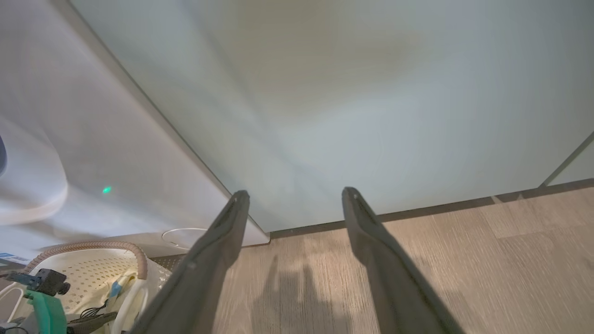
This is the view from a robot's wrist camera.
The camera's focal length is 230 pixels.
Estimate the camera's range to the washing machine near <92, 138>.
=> Roughly 0.193 meters
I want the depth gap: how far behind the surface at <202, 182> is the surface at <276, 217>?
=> Roughly 0.076 meters
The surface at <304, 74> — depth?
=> Roughly 0.159 meters
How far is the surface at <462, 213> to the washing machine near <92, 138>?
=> Roughly 0.544 meters
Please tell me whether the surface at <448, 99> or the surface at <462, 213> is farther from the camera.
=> The surface at <462, 213>
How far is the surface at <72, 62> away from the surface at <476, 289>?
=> Roughly 0.536 meters
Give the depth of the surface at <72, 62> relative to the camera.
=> Roughly 0.140 meters
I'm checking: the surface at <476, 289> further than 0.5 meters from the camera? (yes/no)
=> No
